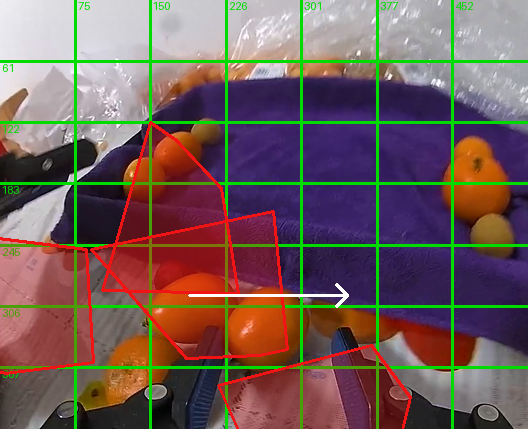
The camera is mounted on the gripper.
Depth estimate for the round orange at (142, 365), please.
9.7 cm
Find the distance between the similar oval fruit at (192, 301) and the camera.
12.0 cm
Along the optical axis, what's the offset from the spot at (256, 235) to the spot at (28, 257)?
8.8 cm
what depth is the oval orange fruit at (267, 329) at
10.7 cm
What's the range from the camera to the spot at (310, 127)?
26.2 cm
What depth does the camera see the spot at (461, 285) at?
9.9 cm
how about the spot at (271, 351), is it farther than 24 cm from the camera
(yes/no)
no
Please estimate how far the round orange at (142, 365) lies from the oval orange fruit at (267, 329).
5.1 cm
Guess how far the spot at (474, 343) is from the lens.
10.3 cm
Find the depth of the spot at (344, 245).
11.7 cm
